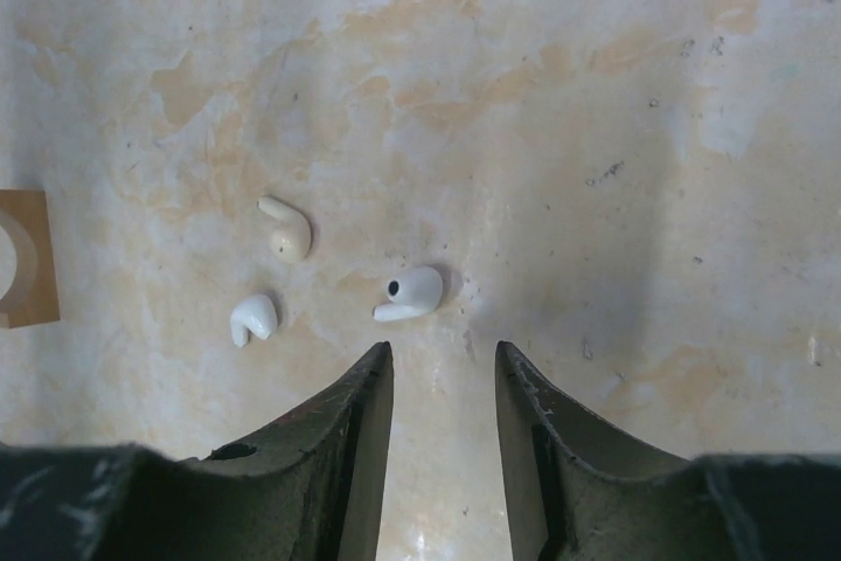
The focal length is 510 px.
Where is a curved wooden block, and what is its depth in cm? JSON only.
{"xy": [19, 257], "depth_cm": 29.0}
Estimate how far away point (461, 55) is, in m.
0.16
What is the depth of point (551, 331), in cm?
15.6
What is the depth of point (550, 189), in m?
0.15
